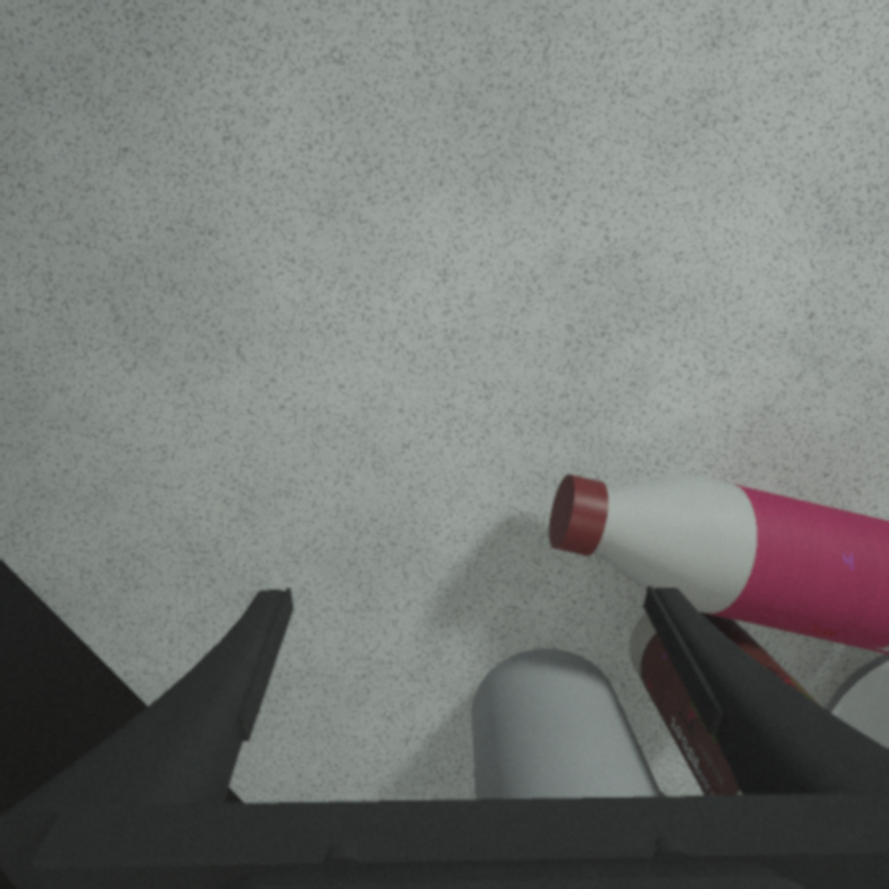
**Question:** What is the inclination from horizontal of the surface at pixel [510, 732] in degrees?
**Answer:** 90

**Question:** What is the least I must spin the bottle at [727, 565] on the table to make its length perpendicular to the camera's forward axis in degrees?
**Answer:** 13

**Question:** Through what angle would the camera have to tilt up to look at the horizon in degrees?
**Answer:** 78

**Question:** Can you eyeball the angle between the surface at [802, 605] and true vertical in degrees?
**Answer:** 74

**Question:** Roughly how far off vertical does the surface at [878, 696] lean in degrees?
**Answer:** 90

